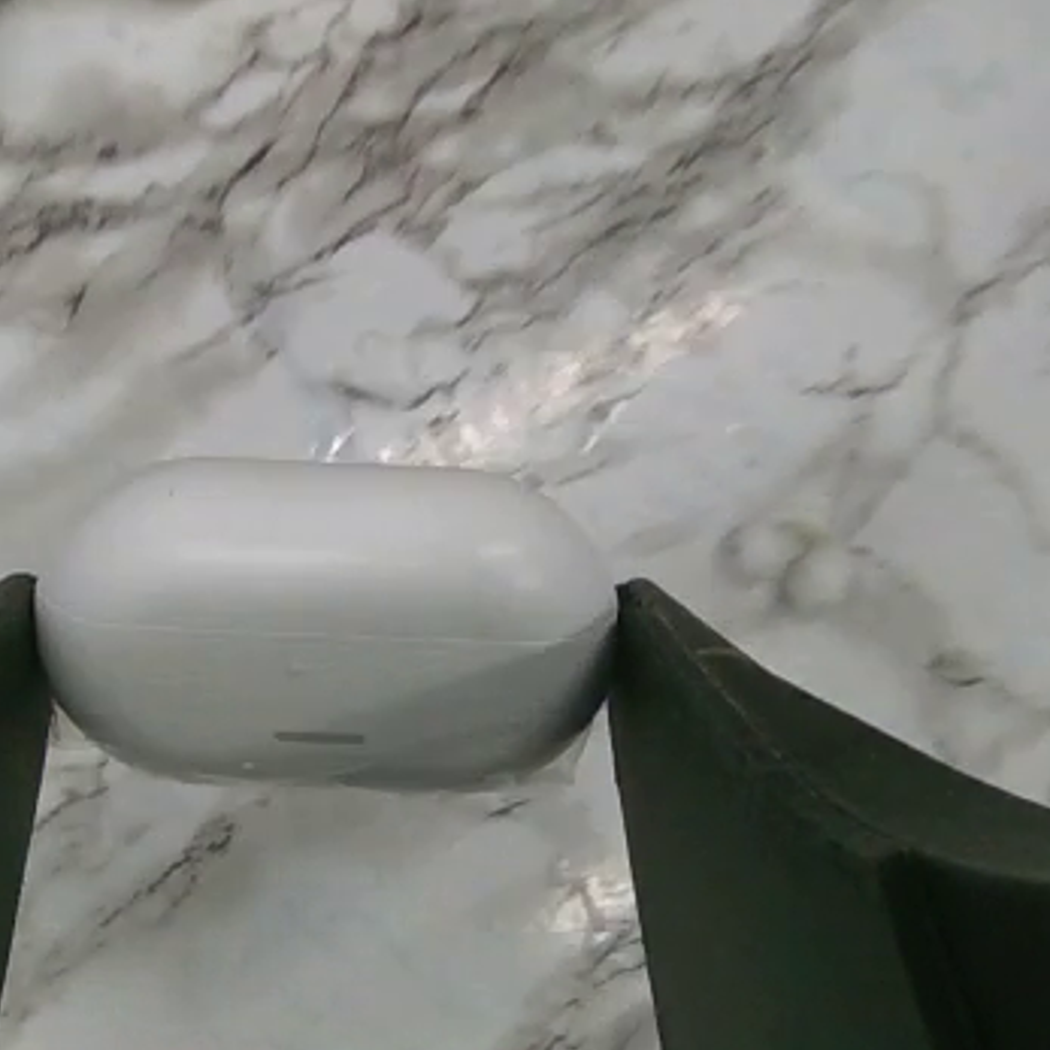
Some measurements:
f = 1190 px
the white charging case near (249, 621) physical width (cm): 3.6
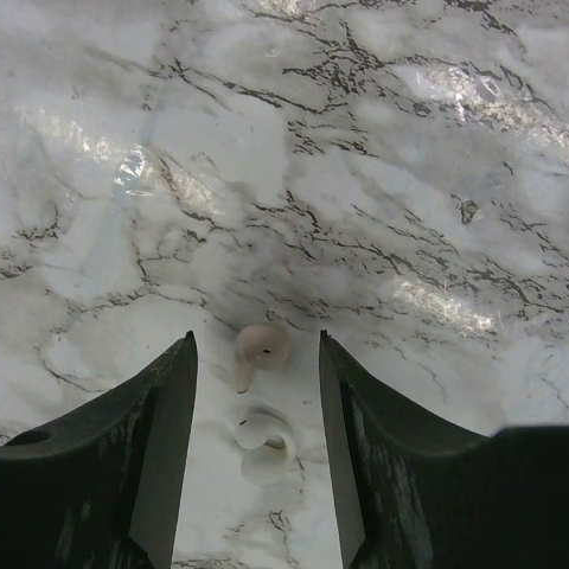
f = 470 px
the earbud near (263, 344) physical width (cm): 1.7
